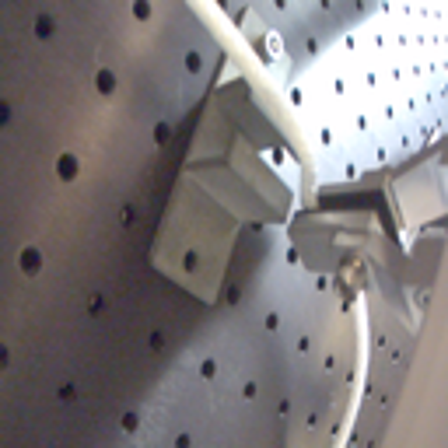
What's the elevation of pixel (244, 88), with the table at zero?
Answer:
Relative to the table, the height of pixel (244, 88) is 2.4 centimeters.
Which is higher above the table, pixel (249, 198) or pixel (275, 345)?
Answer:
Of pixel (249, 198) and pixel (275, 345), pixel (249, 198) is higher.
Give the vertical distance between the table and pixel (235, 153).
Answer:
Relative to the table, the height of pixel (235, 153) is 2.9 centimeters.
